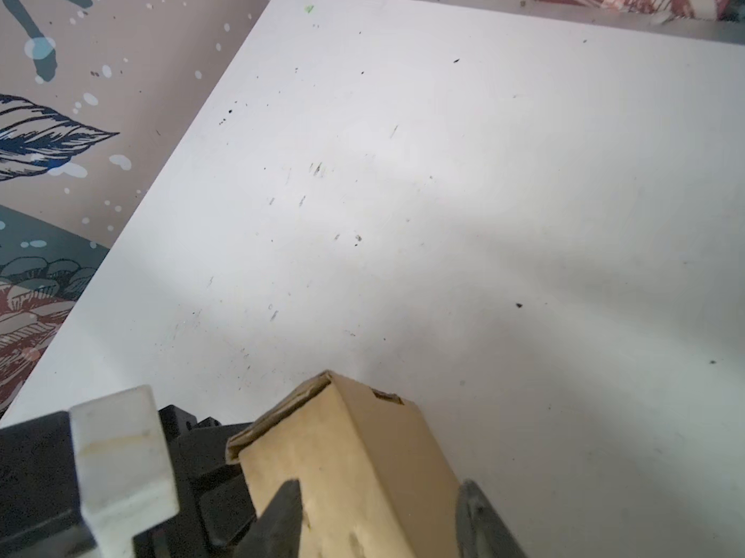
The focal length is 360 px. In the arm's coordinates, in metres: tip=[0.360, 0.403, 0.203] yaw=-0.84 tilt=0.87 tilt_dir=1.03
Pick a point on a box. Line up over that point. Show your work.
Box: pixel (343, 437)
Spot straight below the gripper: (463, 457)
Gap right in the image ≈ -0.023 m
Gap up in the image ≈ 0.014 m
Image right, in the arm's axes = (cos(yaw), sin(yaw)) = (cos(-0.84), sin(-0.84)) = (0.667, -0.745)
Image up, in the arm's axes = (-sin(yaw), cos(yaw)) = (0.745, 0.667)
Move = gap right × image right + gap up × image up = -0.023 × (0.667, -0.745) + 0.014 × (0.745, 0.667) = (-0.005, 0.026) m
Goal = tip + move = (0.360, 0.403) + (-0.005, 0.026) = (0.355, 0.429) m
Distance to move = √((-0.005)² + 0.026²) = 0.026 m
Lined up before the move (within 0.02 m)? 0.026 ≥ 0.02, so no
